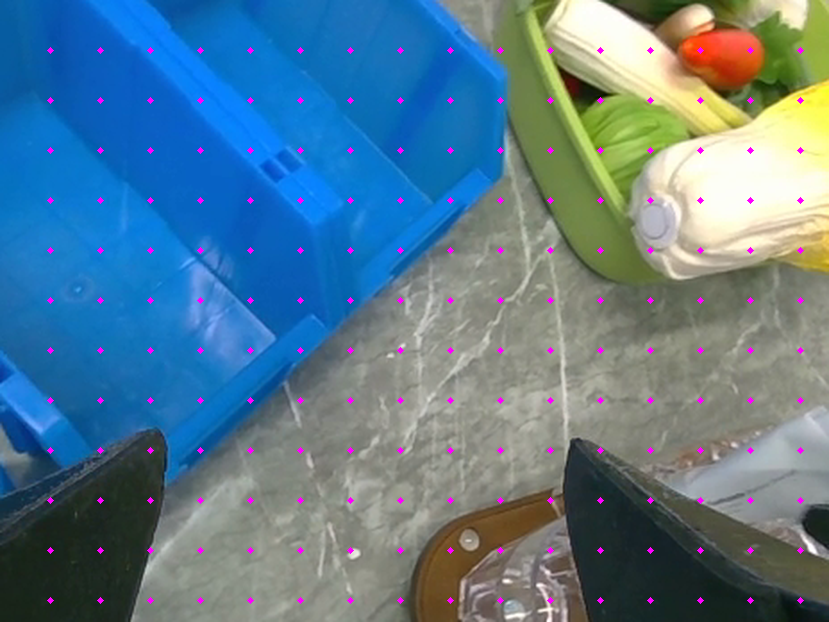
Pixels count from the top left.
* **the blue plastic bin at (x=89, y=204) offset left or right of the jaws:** Left: 0.166 meters
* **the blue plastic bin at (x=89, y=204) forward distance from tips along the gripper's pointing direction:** 0.236 meters
